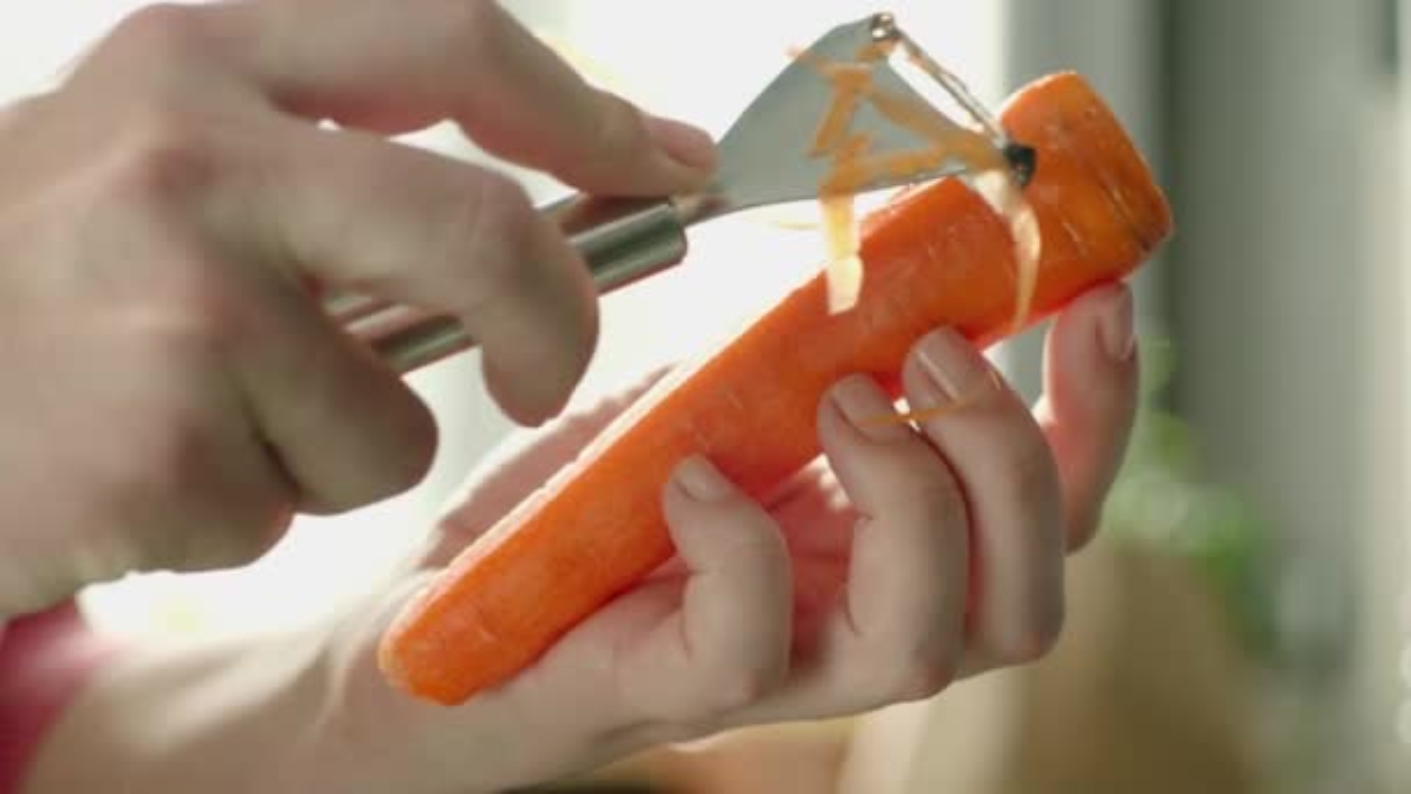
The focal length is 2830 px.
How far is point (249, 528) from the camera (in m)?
0.411
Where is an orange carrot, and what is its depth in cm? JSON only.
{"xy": [783, 388], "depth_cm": 51.4}
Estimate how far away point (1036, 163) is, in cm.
49.2
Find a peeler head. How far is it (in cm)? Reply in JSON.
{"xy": [871, 121], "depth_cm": 46.8}
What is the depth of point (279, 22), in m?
0.403
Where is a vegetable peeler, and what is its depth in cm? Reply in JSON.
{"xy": [736, 182], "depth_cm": 45.7}
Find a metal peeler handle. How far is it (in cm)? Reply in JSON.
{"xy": [599, 247], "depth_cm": 43.8}
